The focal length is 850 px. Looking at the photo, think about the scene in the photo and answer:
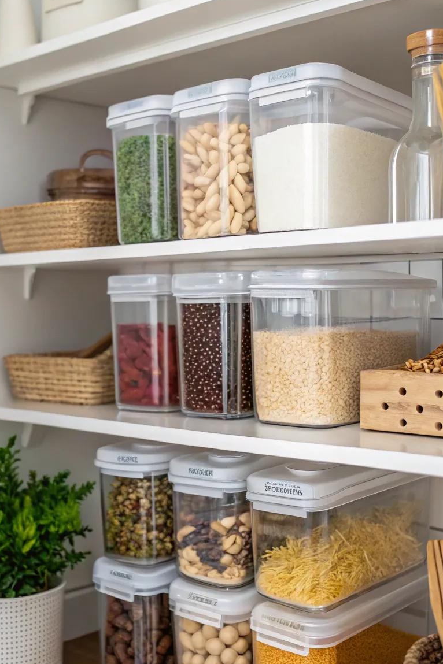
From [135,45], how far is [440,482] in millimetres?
909

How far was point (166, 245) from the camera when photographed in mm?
1294

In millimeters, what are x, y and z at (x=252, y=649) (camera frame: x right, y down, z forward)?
(47, 484, 1285)

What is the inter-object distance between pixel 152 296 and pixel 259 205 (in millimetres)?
330

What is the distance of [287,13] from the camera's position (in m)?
1.19

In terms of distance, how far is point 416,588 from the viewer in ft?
4.41

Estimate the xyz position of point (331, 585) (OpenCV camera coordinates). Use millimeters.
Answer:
(155, 356, 1184)

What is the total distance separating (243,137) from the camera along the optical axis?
1246 mm

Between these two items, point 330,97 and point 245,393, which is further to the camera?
point 245,393

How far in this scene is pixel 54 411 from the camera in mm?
1507

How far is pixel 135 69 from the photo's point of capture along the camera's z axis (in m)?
1.50

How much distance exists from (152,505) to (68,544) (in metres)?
0.42

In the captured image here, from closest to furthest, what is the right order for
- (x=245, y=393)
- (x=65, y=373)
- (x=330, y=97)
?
1. (x=330, y=97)
2. (x=245, y=393)
3. (x=65, y=373)

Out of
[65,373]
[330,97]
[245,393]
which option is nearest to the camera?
[330,97]

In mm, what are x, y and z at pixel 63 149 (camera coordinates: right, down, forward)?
(-332, -382, 1789)

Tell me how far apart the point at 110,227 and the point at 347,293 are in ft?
1.71

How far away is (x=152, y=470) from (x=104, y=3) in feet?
2.67

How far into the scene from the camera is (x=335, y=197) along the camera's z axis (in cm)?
114

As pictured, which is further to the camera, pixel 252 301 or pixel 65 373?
pixel 65 373

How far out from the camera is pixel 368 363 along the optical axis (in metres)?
1.24

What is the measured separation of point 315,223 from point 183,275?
302mm

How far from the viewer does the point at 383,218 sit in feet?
4.04

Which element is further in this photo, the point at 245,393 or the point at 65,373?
the point at 65,373
